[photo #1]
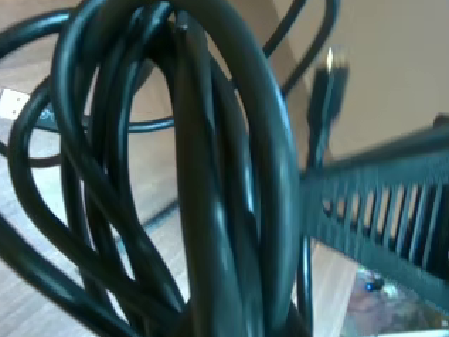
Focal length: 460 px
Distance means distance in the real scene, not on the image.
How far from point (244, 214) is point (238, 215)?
0.1 cm
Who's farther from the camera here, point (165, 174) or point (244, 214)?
point (165, 174)
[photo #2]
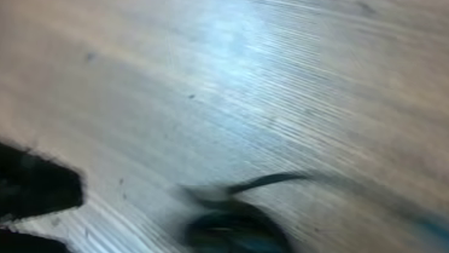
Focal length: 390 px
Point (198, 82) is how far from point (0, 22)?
35.8 cm
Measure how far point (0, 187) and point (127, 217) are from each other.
26.9 cm
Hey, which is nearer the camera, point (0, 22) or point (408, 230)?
point (408, 230)
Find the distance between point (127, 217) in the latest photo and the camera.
38.3 cm
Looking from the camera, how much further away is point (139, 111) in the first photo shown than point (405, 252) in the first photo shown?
32.3 cm
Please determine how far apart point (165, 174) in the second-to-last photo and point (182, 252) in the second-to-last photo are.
8.2 cm
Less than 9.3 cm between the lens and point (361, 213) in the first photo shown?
no
